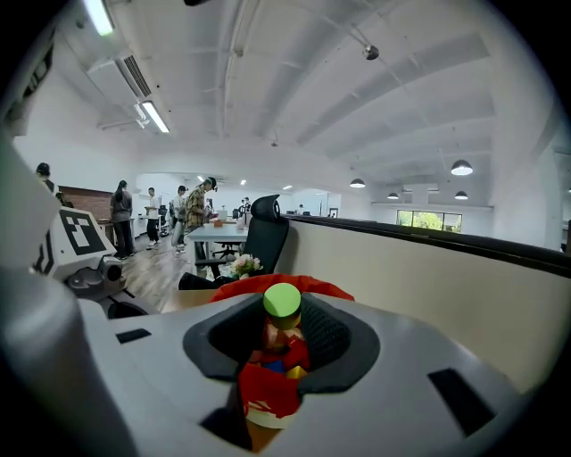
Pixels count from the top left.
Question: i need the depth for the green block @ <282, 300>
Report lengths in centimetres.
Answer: Around 10.5 centimetres.

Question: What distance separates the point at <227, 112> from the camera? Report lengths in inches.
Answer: The point at <227, 112> sits about 97.0 inches away.

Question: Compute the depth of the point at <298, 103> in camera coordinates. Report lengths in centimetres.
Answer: 246.7 centimetres or so.

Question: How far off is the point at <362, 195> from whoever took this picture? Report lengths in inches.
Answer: The depth is 209.8 inches.

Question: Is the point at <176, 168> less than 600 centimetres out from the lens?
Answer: yes

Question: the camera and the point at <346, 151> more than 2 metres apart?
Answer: yes

